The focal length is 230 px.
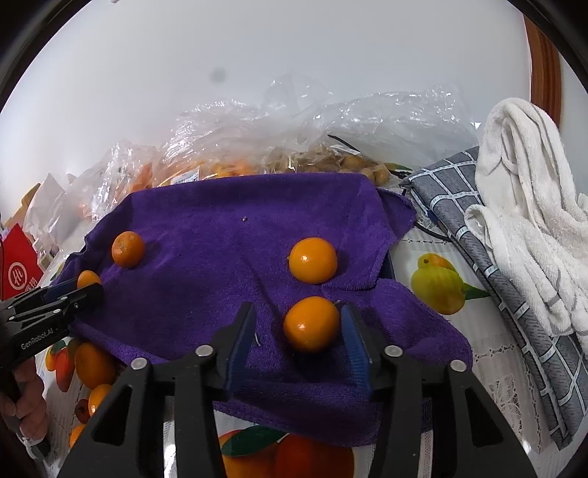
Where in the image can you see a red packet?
(18, 268)

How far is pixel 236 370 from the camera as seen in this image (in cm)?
6.9

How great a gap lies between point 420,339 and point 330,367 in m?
0.06

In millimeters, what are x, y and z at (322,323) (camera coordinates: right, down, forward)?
(13, 39, 115)

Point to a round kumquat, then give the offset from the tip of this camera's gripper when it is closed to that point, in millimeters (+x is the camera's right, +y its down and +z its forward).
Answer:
(311, 324), offset (6, 2, -15)

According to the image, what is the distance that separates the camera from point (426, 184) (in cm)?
19.8

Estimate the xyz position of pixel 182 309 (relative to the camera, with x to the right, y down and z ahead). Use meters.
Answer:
(-0.091, 0.046, 0.157)

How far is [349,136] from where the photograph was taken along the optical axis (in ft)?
0.85

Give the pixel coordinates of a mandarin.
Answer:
[128, 249]

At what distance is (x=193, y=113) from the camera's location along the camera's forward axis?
0.27 meters

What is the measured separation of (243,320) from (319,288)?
0.260 feet

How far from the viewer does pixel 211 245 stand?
0.21 metres

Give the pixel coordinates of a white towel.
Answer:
[526,206]

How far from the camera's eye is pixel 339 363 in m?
0.12

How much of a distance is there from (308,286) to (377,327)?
2.48 inches

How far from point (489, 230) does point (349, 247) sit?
4.66 inches

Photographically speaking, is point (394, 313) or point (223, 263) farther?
point (223, 263)

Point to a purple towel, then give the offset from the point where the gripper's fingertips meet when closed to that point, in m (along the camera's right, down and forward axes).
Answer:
(221, 235), offset (-0.078, -0.051, 0.087)

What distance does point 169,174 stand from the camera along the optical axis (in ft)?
0.92

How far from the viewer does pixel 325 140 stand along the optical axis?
257 mm

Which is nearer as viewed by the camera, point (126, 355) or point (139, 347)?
point (126, 355)

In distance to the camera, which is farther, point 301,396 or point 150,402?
point 301,396
